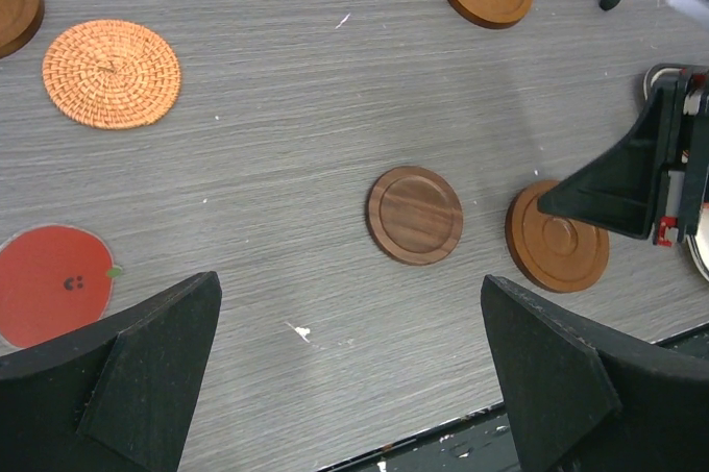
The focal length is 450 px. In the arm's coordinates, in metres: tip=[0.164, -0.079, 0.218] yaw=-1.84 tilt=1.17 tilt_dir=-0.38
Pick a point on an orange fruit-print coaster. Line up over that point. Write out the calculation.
Orange fruit-print coaster: pixel (52, 271)
Going straight down, the gripper lands at: (279, 325)
Offset right in the picture ≈ -0.159 m
Offset up in the picture ≈ 0.033 m
Picture right, in the arm's axes = (cos(yaw), sin(yaw)) = (cos(-1.84), sin(-1.84)) = (-0.266, -0.964)
Picture up, in the arm's axes = (-sin(yaw), cos(yaw)) = (0.964, -0.266)
Move = offset right × picture right + offset up × picture up = -0.159 × (-0.266, -0.964) + 0.033 × (0.964, -0.266) = (0.074, 0.144) m
Goal = tip + move = (0.164, -0.079) + (0.074, 0.144) = (0.238, 0.065) m
Length of the move = √(0.074² + 0.144²) = 0.162 m
Already lined up (within 0.02 m)? 0.162 ≥ 0.02, so no
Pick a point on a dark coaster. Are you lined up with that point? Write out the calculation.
Dark coaster: pixel (414, 208)
Going straight down, the gripper lands at: (279, 325)
Offset right in the picture ≈ 0.112 m
Offset up in the picture ≈ 0.102 m
Picture right, in the arm's axes = (cos(yaw), sin(yaw)) = (cos(-1.84), sin(-1.84)) = (-0.266, -0.964)
Picture up, in the arm's axes = (-sin(yaw), cos(yaw)) = (0.964, -0.266)
Move = offset right × picture right + offset up × picture up = 0.112 × (-0.266, -0.964) + 0.102 × (0.964, -0.266) = (0.069, -0.135) m
Goal = tip + move = (0.164, -0.079) + (0.069, -0.135) = (0.233, -0.214) m
Length of the move = √(0.069² + (-0.135)²) = 0.152 m
Lined up (within 0.02 m)? 0.152 ≥ 0.02, so no
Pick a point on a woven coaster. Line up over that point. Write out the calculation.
Woven coaster: pixel (109, 68)
Going straight down, the gripper lands at: (279, 325)
Offset right in the picture ≈ -0.144 m
Offset up in the picture ≈ 0.196 m
Picture right, in the arm's axes = (cos(yaw), sin(yaw)) = (cos(-1.84), sin(-1.84)) = (-0.266, -0.964)
Picture up, in the arm's axes = (-sin(yaw), cos(yaw)) = (0.964, -0.266)
Move = offset right × picture right + offset up × picture up = -0.144 × (-0.266, -0.964) + 0.196 × (0.964, -0.266) = (0.227, 0.087) m
Goal = tip + move = (0.164, -0.079) + (0.227, 0.087) = (0.391, 0.008) m
Length of the move = √(0.227² + 0.087²) = 0.243 m
Already lined up (within 0.02 m)? 0.243 ≥ 0.02, so no
